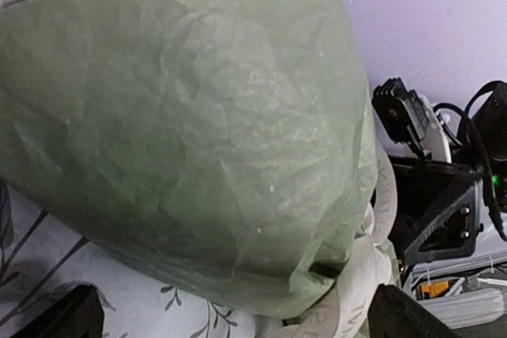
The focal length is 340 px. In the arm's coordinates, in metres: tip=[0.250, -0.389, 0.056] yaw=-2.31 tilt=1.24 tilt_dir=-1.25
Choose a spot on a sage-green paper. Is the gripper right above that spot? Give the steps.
Sage-green paper: at (179, 110)
Spot straight below the gripper: (130, 304)
Error right in the picture ≈ -0.051 m (as if seen from straight overhead; perspective puts the point's pixel right of the landing spot)
Error up in the picture ≈ 0.033 m
Picture right, in the arm's axes = (cos(yaw), sin(yaw)) = (cos(-2.31), sin(-2.31)) = (-0.674, -0.739)
Picture up, in the arm's axes = (-sin(yaw), cos(yaw)) = (0.739, -0.674)
Move = error right × picture right + error up × picture up = -0.051 × (-0.674, -0.739) + 0.033 × (0.739, -0.674) = (0.059, 0.015) m
Target = tip + move = (0.250, -0.389) + (0.059, 0.015) = (0.309, -0.374) m
Distance to move = √(0.059² + 0.015²) = 0.061 m
Lined up (within 0.02 m)? 0.061 ≥ 0.02, so no
